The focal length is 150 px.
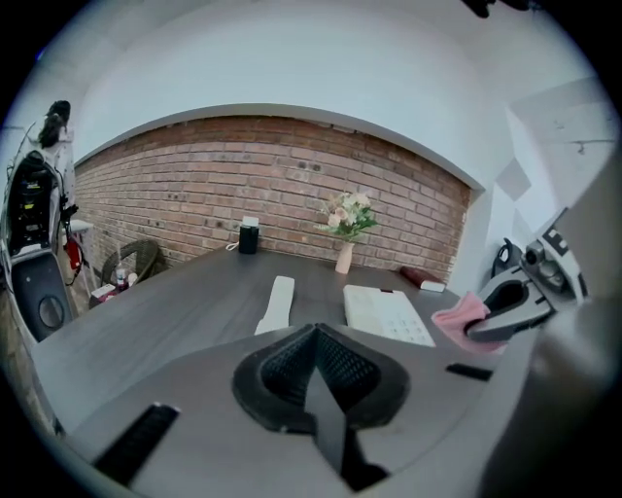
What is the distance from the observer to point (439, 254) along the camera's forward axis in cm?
78.2

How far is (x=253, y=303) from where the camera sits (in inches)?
11.83

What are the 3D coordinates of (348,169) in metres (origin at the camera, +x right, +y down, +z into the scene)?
(0.177, -0.398, 0.666)

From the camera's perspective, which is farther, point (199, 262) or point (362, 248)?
point (362, 248)

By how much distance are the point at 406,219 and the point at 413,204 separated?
0.313 ft

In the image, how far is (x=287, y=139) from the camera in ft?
2.040

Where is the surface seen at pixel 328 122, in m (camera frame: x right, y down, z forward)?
(0.076, -0.602, 0.559)

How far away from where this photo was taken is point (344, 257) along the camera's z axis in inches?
23.72

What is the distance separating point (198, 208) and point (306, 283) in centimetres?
72.8

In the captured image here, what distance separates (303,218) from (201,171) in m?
0.630

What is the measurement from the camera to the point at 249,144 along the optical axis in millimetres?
617

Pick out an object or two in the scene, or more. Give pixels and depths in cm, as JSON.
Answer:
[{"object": "phone", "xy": [386, 314], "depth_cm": 25.4}]

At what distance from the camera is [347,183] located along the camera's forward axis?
2.233 ft

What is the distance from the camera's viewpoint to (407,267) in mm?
745

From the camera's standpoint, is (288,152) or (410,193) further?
(410,193)

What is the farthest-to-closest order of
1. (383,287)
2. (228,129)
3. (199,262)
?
(228,129), (383,287), (199,262)

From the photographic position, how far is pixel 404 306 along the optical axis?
279 millimetres

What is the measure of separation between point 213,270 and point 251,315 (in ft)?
0.768
